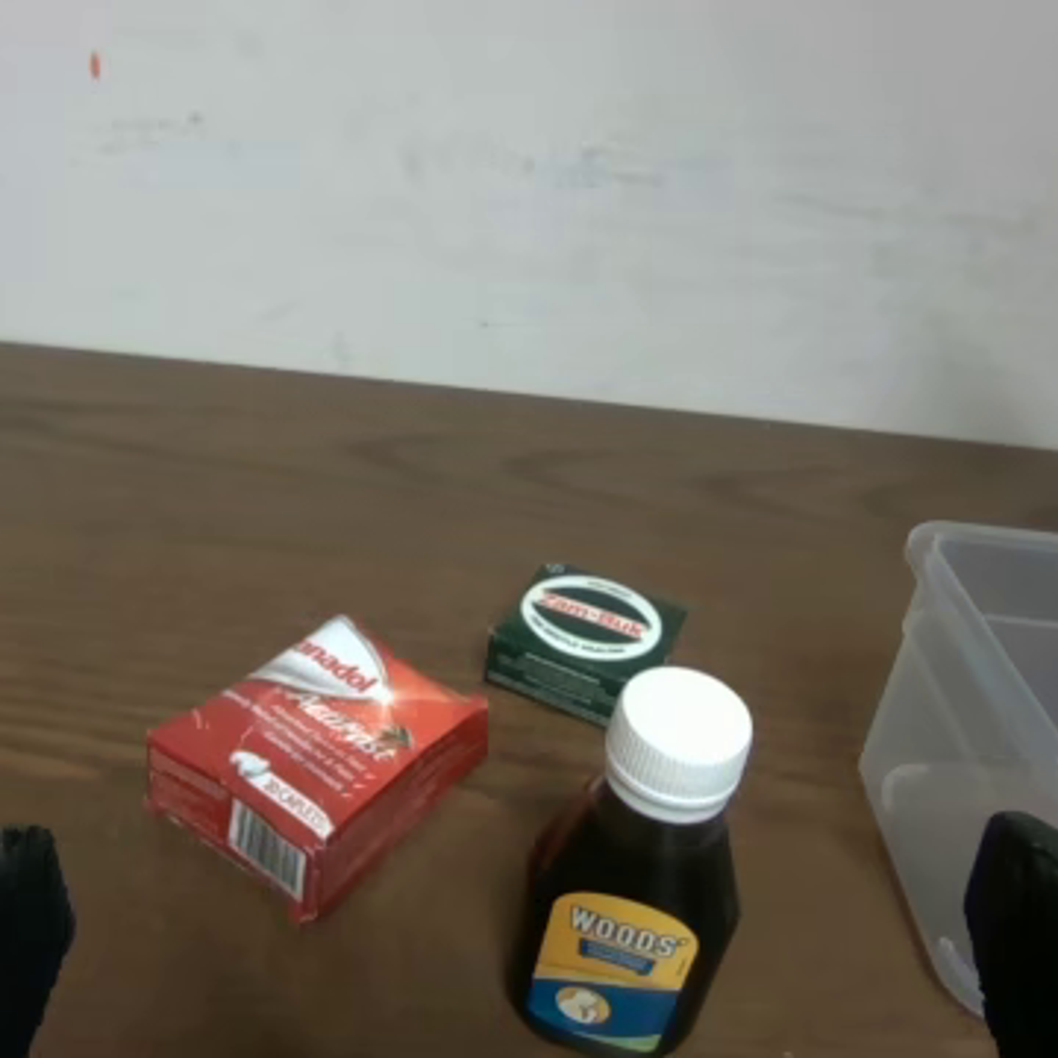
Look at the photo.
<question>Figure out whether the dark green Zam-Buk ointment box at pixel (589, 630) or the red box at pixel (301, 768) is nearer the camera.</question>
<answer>Pretty sure it's the red box.</answer>
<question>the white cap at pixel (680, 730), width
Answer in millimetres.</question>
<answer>28 mm, roughly.</answer>
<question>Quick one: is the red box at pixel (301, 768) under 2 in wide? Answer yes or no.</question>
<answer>no</answer>
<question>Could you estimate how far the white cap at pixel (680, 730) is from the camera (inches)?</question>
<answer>8.0 in.</answer>
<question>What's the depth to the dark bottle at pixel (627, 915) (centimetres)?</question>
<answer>The dark bottle at pixel (627, 915) sits about 22.1 cm away.</answer>
